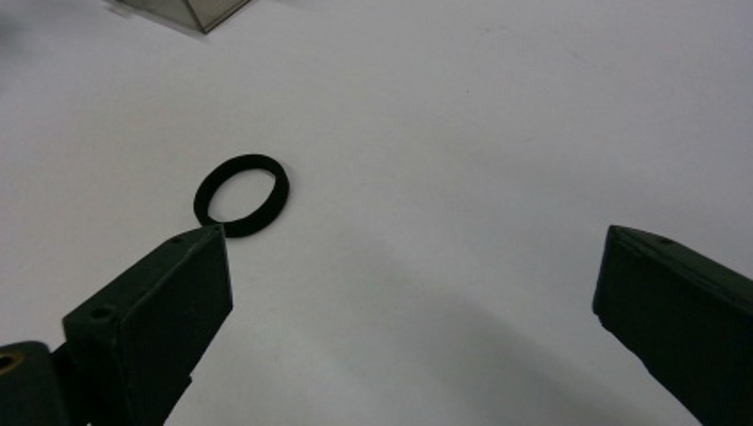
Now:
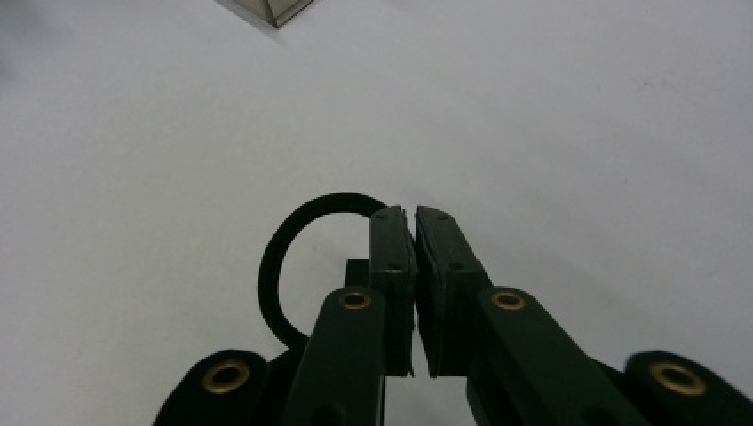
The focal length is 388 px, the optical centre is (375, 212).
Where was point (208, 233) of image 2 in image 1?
[140, 169]
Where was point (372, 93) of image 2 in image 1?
[276, 64]
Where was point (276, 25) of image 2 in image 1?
[204, 32]
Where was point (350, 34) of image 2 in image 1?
[263, 30]
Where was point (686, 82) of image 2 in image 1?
[517, 24]
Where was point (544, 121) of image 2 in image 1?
[407, 63]
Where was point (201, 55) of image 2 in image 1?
[145, 59]
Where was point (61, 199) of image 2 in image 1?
[24, 165]
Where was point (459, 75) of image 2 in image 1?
[344, 44]
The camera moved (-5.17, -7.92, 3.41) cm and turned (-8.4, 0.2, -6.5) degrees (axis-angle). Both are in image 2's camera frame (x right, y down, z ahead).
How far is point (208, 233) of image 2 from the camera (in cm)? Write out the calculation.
Match in image 1: (140, 169)
Lens distortion: small
Without the rotation = (140, 169) rotated by (8.4, -0.2, 6.5) degrees = (140, 82)
Disparity in y = 82 - 233 = -151 px
Pixels from centre = 82 - 212 = -130 px
Depth = (focal length · move down - pixels from centre · move ahead) / disparity = (388 · (-7.92) - (-130) · 3.41) / (-151) = (-3072.96 - (-443.3)) / (-151) = -2629.66 / (-151) = 17.4 cm
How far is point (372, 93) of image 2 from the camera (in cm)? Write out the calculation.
Match in image 1: (276, 64)
Lens distortion: small
Without the rotation = (276, 64) rotated by (8.4, -0.2, 6.5) degrees = (289, -17)
Disparity in y = -17 - 93 = -110 px
Pixels from centre = -17 - 212 = -229 px
Depth = (focal length · move down - pixels from centre · move ahead) / disparity = (388 · (-7.92) - (-229) · 3.41) / (-110) = (-3072.96 - (-780.89)) / (-110) = -2292.07 / (-110) = 20.8 cm
